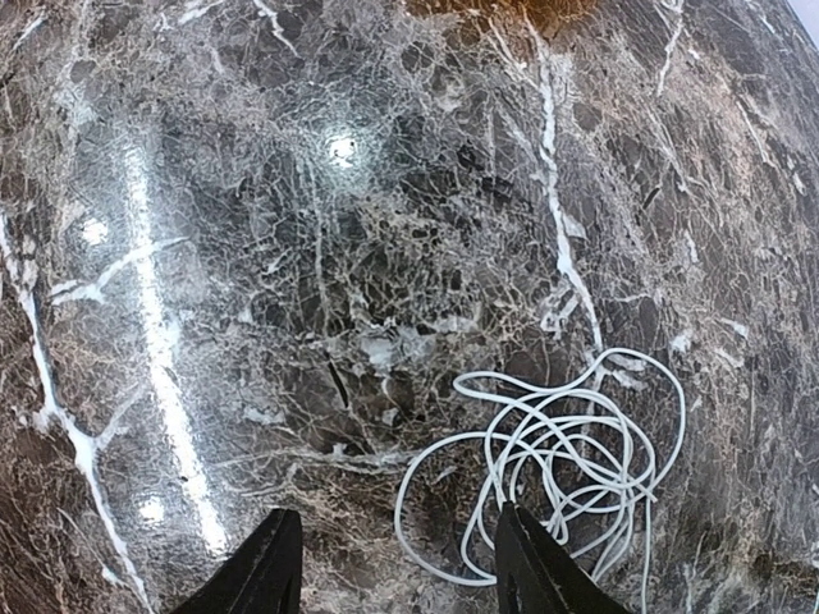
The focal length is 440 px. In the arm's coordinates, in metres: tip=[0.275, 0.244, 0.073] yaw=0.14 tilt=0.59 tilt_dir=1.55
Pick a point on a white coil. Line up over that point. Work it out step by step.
White coil: at (607, 479)
Going straight down, the gripper lands at: (381, 471)
Gap right in the picture ≈ 0.094 m
Gap up in the picture ≈ -0.011 m
Picture right, in the arm's axes = (cos(yaw), sin(yaw)) = (cos(0.14), sin(0.14)) = (0.990, 0.140)
Picture up, in the arm's axes = (-sin(yaw), cos(yaw)) = (-0.140, 0.990)
Move = gap right × picture right + gap up × picture up = 0.094 × (0.990, 0.140) + (-0.011) × (-0.140, 0.990) = (0.095, 0.002) m
New position = tip + move = (0.275, 0.244) + (0.095, 0.002) = (0.370, 0.246) m
Length of the move = √(0.095² + 0.002²) = 0.095 m
Lined up already (within 0.02 m)? 0.095 ≥ 0.02, so no
